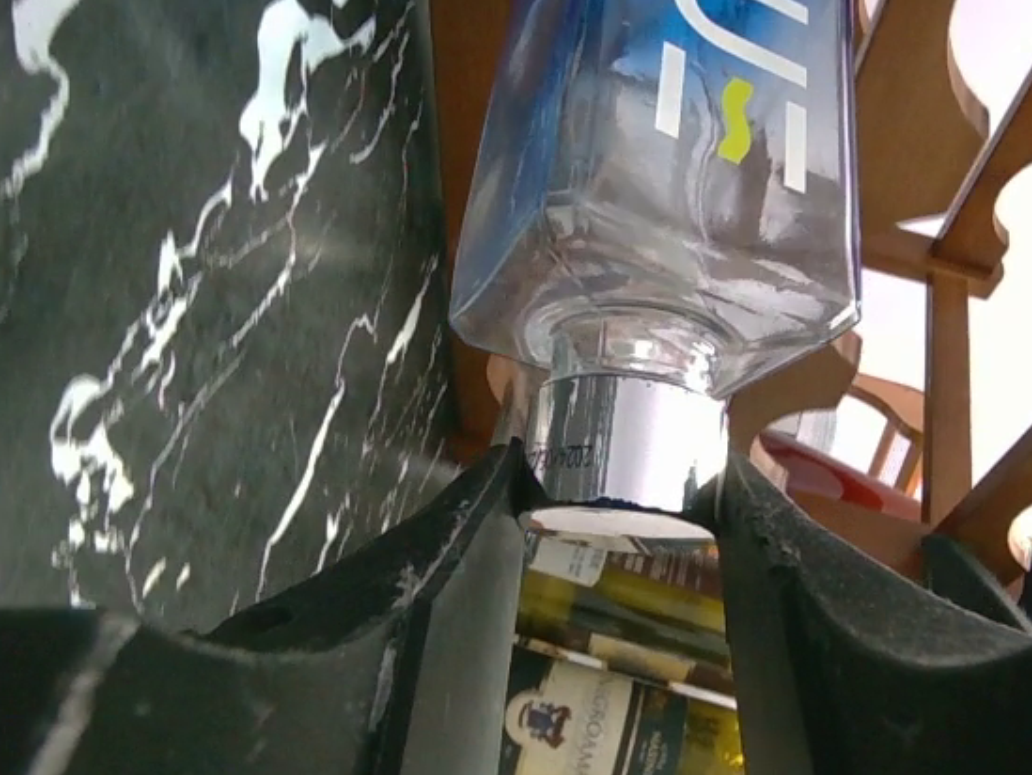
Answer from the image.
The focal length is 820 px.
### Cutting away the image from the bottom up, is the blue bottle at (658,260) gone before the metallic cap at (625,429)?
No.

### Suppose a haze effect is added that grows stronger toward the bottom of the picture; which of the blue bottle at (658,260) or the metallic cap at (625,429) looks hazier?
The metallic cap.

